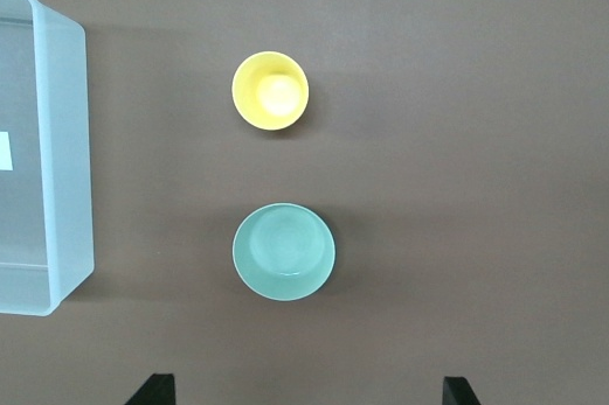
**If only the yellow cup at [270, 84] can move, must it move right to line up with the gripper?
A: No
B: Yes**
B

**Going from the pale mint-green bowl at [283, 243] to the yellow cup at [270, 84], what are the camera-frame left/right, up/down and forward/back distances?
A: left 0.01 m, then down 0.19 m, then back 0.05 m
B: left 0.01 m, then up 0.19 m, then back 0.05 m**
B

